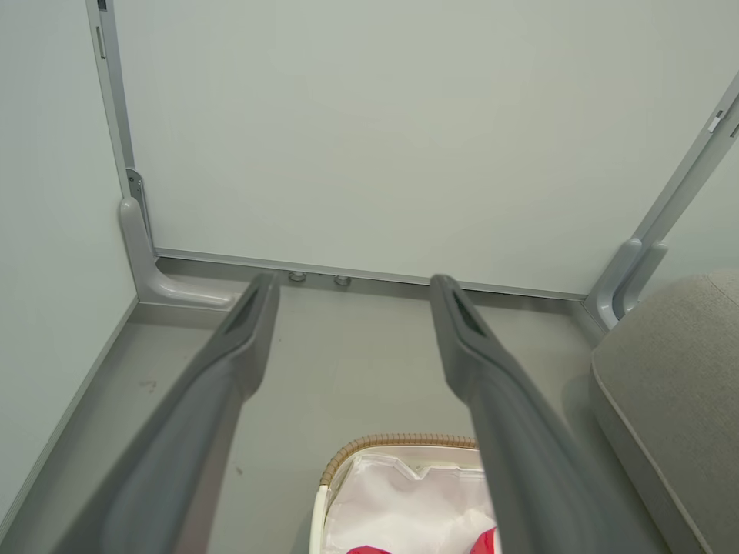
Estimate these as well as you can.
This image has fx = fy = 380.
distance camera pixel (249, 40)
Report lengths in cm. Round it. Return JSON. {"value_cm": 51}
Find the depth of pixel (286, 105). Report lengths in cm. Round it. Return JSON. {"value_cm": 57}
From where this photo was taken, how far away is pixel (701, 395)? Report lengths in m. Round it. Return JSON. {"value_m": 0.47}
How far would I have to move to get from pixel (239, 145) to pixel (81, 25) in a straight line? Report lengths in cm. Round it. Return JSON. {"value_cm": 26}
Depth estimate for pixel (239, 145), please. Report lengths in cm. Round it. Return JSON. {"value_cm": 60}
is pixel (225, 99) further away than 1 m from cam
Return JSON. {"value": false}
